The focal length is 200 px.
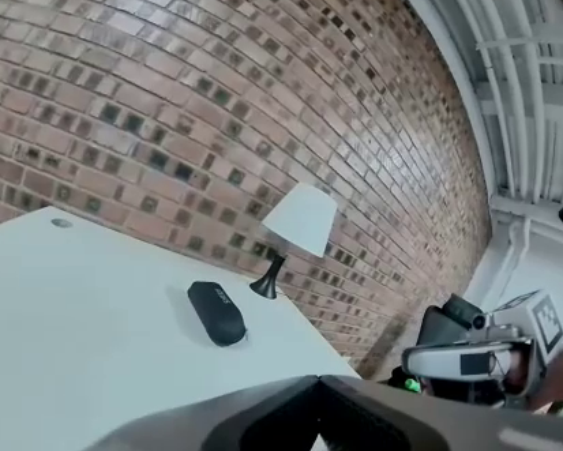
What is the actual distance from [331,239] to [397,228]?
45.4cm

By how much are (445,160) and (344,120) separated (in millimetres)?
870

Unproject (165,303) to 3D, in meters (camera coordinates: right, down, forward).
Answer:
(-0.222, 0.135, 0.347)

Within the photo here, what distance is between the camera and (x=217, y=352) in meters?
0.282

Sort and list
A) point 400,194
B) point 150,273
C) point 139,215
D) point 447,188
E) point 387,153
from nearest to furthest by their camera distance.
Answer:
point 150,273 → point 139,215 → point 387,153 → point 400,194 → point 447,188

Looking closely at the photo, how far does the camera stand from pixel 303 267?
822 millimetres

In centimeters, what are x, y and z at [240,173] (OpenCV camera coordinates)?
(-12.9, -16.4, 66.0)

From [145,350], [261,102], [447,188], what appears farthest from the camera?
[447,188]

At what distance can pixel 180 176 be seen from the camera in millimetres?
590

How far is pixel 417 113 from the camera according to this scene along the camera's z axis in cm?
91.8

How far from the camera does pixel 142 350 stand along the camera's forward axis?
0.708 feet

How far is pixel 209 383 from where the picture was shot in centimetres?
21.4

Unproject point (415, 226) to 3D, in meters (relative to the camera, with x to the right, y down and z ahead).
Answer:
(0.799, -0.021, 1.092)

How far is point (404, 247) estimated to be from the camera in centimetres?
109.1

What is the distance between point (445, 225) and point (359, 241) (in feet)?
3.028

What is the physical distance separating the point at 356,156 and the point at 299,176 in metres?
0.279

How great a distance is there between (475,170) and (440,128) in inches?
29.99

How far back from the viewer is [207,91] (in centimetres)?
57.0

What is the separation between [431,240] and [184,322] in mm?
1524

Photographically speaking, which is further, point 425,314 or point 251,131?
point 425,314

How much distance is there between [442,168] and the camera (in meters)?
1.102

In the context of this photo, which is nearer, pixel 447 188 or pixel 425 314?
pixel 425 314

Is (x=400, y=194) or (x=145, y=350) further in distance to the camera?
(x=400, y=194)
